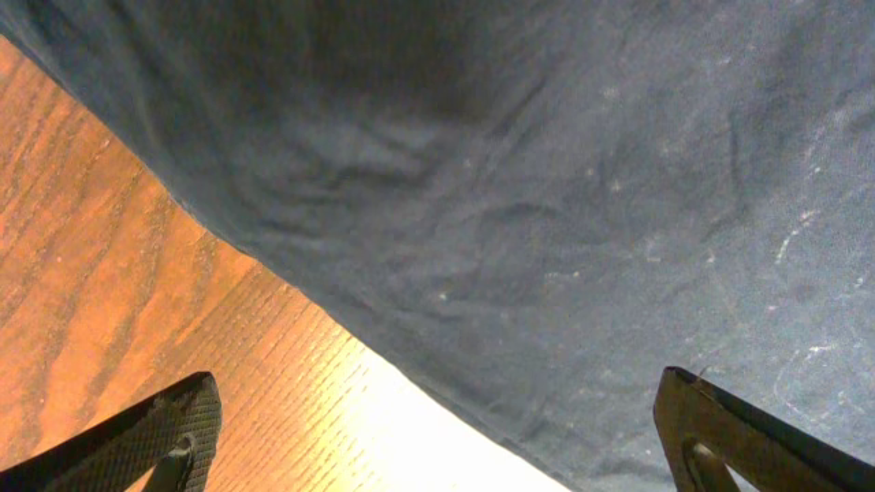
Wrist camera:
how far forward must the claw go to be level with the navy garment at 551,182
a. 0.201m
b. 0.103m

b

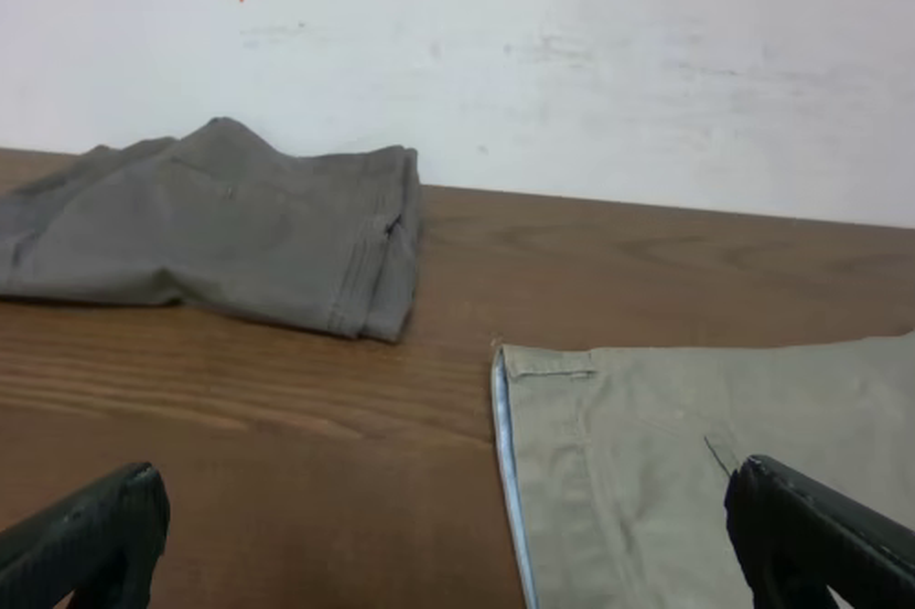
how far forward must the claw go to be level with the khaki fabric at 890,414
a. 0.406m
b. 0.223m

b

